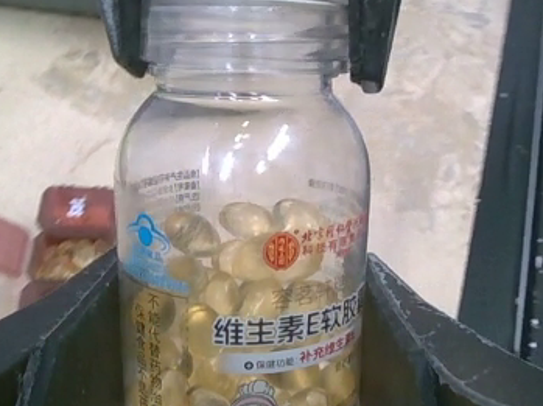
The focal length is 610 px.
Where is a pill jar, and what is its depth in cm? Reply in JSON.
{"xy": [243, 181], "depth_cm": 10.1}
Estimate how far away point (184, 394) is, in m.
0.107
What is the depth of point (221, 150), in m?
0.102
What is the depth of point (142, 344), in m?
0.111
